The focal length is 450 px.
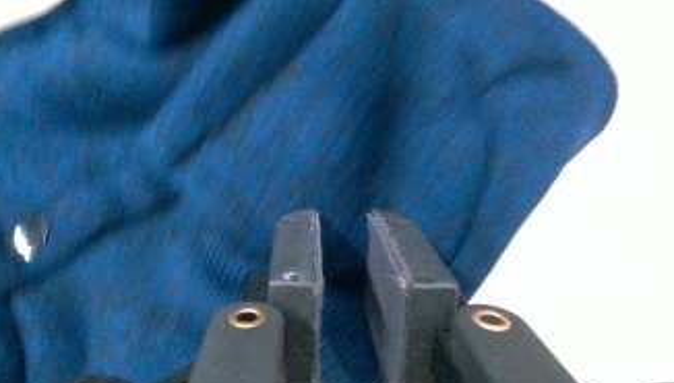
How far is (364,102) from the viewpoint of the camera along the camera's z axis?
5.08 inches

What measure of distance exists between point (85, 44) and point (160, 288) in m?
0.092

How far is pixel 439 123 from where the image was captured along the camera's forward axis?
13.0 cm

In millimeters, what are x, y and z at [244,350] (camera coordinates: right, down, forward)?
(-13, 22, 60)

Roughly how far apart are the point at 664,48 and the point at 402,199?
0.409 ft

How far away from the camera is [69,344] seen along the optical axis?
0.109m

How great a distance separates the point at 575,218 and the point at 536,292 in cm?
2.8

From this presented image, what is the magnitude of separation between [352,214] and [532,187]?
0.045 meters

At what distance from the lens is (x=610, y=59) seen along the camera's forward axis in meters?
0.172

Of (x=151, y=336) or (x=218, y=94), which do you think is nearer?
(x=151, y=336)

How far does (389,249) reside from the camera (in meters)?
0.086

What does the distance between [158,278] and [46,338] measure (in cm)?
3.2

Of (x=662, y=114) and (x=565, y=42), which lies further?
(x=662, y=114)

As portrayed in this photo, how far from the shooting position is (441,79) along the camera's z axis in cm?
13.8

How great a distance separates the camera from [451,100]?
13.4 centimetres

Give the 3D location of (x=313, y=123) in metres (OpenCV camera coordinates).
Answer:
(-0.007, -0.018, 0.123)

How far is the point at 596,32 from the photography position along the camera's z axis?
0.178 metres

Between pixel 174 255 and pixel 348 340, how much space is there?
5.4 centimetres

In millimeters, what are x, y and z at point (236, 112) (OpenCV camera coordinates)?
(-30, -24, 135)

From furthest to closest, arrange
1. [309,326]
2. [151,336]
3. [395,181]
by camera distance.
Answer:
[395,181] → [151,336] → [309,326]

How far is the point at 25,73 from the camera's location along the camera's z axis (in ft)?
0.487

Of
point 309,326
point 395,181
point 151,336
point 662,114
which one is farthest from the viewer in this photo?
point 662,114

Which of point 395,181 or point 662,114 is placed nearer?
point 395,181
